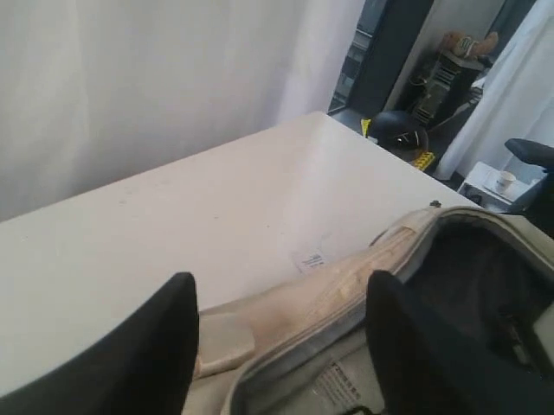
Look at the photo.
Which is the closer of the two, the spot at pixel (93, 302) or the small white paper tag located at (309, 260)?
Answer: spot at pixel (93, 302)
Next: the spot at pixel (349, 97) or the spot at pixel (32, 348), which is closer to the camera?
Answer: spot at pixel (32, 348)
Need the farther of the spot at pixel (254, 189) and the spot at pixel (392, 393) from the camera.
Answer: spot at pixel (254, 189)
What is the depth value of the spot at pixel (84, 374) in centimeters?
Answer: 7.0
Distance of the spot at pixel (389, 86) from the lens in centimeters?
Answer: 234.5
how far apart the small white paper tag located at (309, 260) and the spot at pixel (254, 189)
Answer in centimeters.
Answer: 15.6
